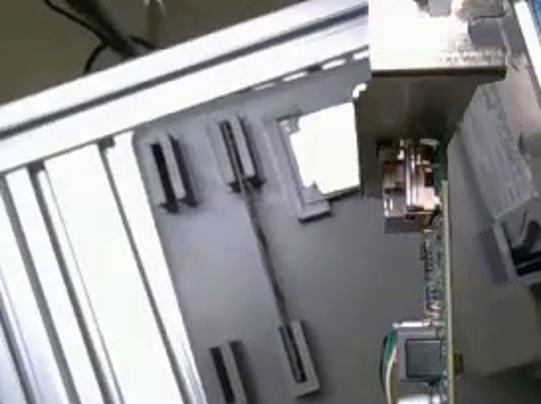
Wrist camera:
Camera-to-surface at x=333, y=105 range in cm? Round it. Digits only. 41
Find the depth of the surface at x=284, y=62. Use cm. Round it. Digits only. 43
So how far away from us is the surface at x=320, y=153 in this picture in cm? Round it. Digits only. 40
